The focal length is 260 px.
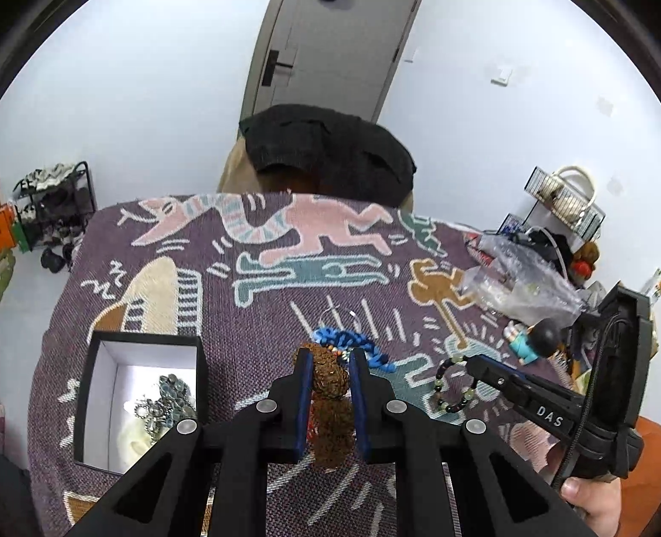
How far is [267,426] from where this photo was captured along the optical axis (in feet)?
0.221

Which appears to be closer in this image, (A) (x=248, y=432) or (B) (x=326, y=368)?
(A) (x=248, y=432)

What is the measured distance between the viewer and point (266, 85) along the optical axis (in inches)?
47.84

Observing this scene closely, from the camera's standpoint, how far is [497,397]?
27.2 centimetres

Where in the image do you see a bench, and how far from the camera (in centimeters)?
(259, 333), 26.8 centimeters

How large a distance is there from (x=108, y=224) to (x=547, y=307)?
756 millimetres

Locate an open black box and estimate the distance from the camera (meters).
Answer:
[140,401], 0.161 meters

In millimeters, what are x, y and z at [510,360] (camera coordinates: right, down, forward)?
(293, 143, 335)

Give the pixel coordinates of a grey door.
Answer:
(327, 47)

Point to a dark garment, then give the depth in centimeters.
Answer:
(331,150), 61.8 centimeters

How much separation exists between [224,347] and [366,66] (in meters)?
1.759

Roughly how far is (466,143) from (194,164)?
1.518 metres

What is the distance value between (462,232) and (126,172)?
1.802 metres

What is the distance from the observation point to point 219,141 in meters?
1.363

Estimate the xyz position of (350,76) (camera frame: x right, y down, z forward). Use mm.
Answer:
(127, -1217, 1323)

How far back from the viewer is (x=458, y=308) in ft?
1.287

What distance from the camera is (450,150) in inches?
42.26

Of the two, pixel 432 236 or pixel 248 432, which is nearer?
pixel 248 432

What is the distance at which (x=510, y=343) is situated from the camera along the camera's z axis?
0.361 metres

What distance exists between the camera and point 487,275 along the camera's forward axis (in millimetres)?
442

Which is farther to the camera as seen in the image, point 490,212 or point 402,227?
point 490,212
